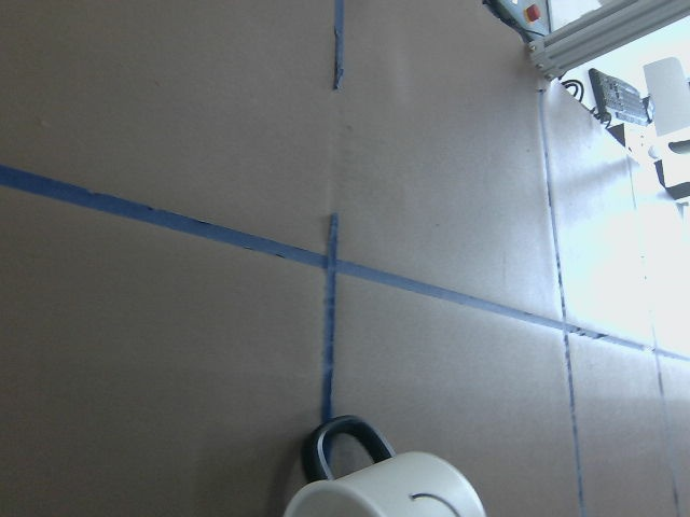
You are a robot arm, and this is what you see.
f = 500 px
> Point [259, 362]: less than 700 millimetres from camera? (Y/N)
Y
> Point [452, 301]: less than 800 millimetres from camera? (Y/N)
Y
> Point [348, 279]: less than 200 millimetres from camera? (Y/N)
N
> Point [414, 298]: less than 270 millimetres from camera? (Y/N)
N
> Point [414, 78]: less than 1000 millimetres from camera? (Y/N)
Y
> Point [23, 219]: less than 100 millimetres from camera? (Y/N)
N
